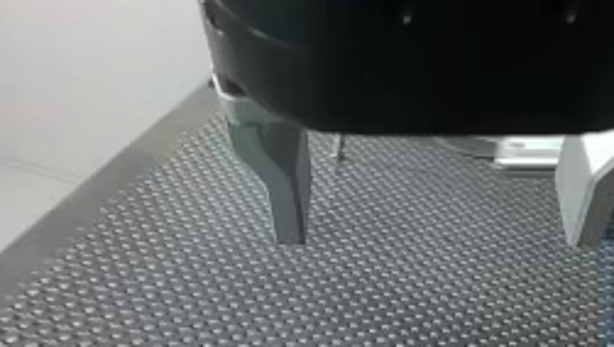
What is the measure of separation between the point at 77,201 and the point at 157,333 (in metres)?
0.236

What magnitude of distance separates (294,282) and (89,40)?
51.57 inches

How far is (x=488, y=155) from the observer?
3.500ft

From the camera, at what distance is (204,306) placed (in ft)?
2.455

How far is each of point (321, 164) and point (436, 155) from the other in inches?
6.86

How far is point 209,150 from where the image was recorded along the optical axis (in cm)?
99.9

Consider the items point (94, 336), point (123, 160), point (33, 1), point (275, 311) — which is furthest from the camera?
point (33, 1)

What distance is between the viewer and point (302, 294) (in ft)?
2.543

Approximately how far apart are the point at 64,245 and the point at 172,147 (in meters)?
0.230

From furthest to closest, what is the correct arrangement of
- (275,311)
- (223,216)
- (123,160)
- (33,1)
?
(33,1), (123,160), (223,216), (275,311)

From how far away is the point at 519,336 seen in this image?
0.750 m

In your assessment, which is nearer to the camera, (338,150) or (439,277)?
(439,277)

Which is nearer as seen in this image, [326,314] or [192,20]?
[326,314]

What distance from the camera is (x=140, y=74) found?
6.266ft

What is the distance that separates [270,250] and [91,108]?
51.85 inches

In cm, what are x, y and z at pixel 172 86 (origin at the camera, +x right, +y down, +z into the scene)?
(-33.0, -21.4, 189.4)

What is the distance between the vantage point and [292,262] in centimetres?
81.7

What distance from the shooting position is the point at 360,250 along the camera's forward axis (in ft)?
2.775

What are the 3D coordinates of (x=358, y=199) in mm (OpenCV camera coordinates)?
(65, 32, 937)

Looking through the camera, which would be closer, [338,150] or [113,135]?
[338,150]

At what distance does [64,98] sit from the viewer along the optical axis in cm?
202.9

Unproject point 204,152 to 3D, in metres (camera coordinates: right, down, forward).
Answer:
(-0.133, -0.027, 0.993)

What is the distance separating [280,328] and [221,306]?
0.065 m
